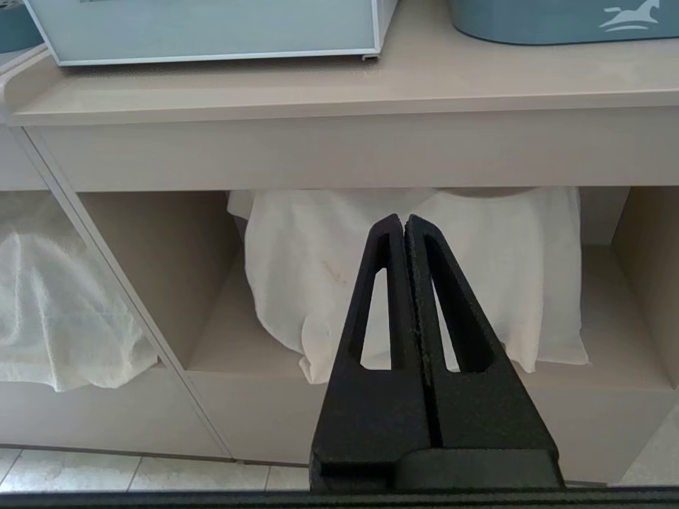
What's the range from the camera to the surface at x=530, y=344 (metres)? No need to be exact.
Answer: 0.71
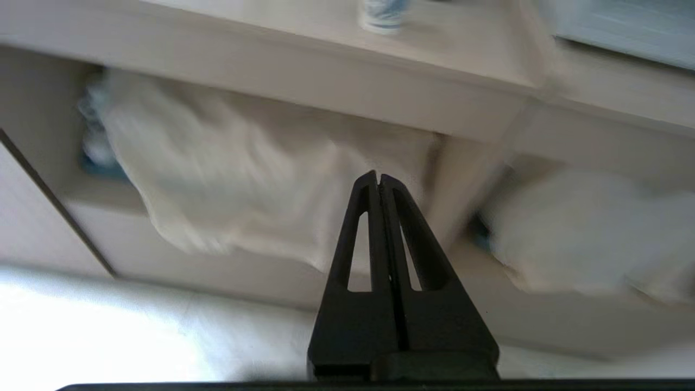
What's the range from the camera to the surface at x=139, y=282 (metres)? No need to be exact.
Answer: 1.08
